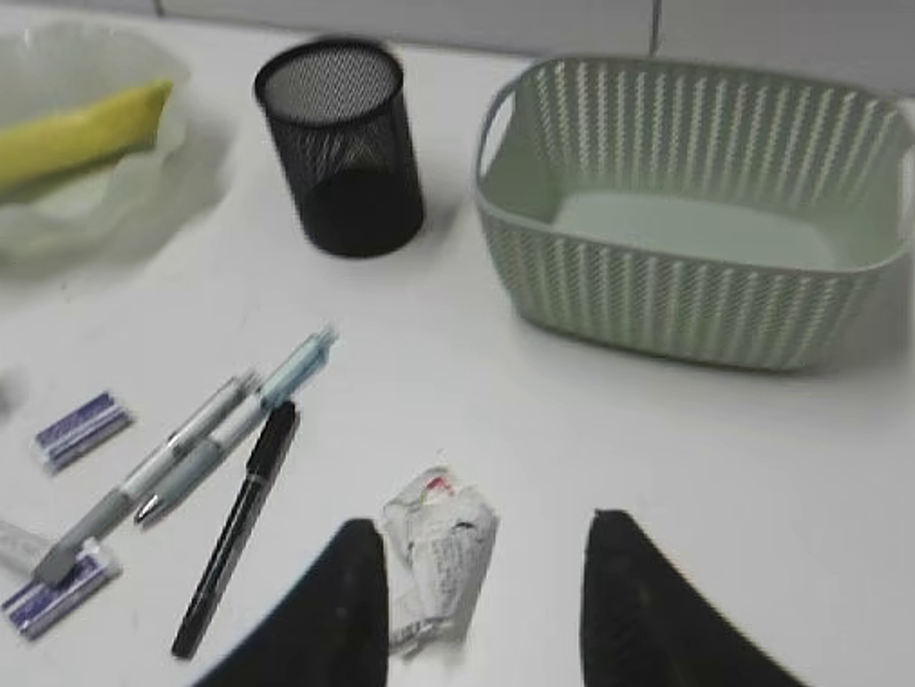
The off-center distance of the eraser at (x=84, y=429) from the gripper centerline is 19.7 centimetres left.
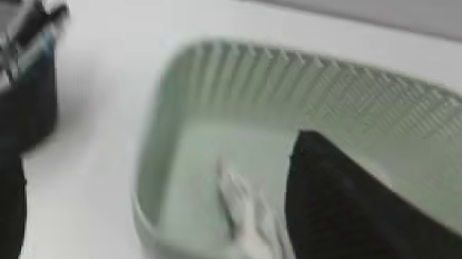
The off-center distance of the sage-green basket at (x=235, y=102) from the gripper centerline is 5.9 centimetres right.
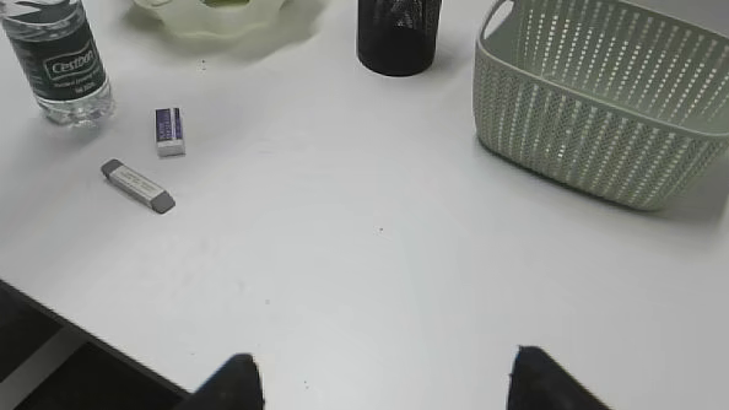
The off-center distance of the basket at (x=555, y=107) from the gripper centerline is 12.5 centimetres right.
